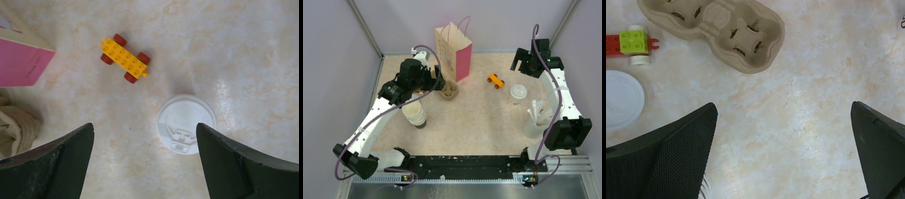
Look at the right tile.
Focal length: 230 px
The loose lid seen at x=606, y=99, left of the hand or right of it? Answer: It's left for the loose lid seen at x=606, y=99.
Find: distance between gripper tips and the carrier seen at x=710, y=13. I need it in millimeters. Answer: Approximately 247 millimeters.
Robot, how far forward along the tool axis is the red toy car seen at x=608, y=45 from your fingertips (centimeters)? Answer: Around 17.7 centimeters forward.
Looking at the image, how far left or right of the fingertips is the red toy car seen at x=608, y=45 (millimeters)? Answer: Looks like 263 millimeters left.
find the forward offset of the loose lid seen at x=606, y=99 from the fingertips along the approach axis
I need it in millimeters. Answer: 115 millimeters.
